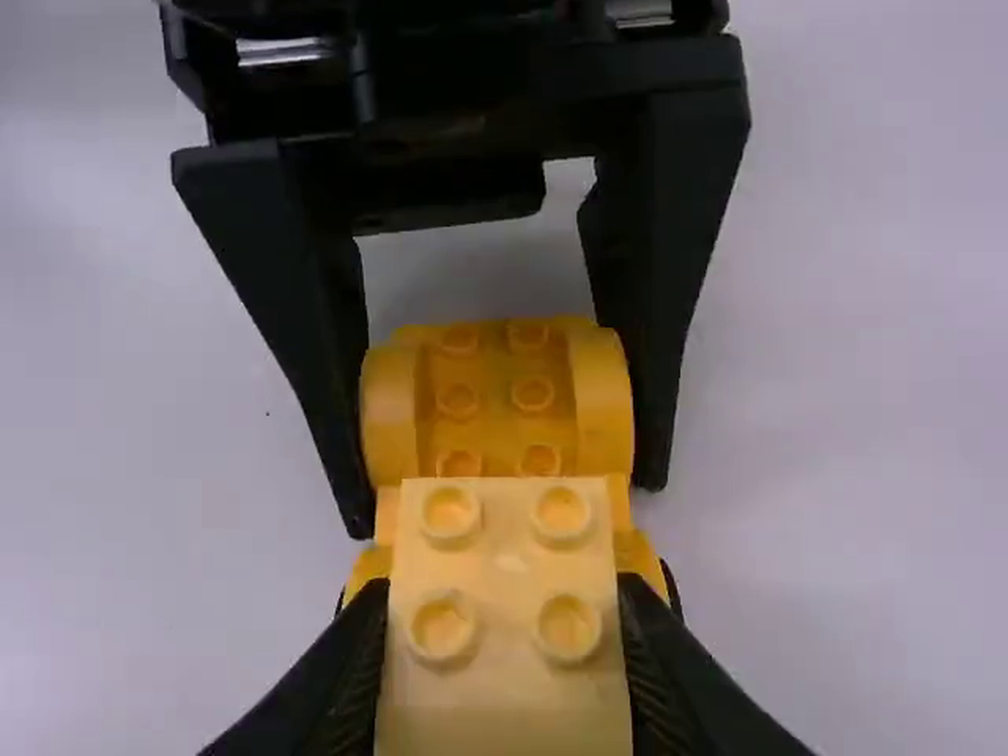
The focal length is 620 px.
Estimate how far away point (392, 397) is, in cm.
12.6
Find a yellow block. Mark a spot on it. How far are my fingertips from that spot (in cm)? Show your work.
Where the fingertips would meet: at (510, 611), depth ≈ 9.5 cm
Yellow block: at (501, 646), depth ≈ 8.2 cm
Forward = object depth − fingertip depth = 8.2 − 9.5 = -1.3 cm
Right of the fingertips ≈ -0.1 cm
Down from the fingertips ≈ 0.0 cm
Total distance = √(forward² + right² + down²) = √((-1.3)² + (-0.1)² + 0.0²) = 1.3 cm
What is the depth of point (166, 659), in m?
0.14
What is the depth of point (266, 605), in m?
0.14
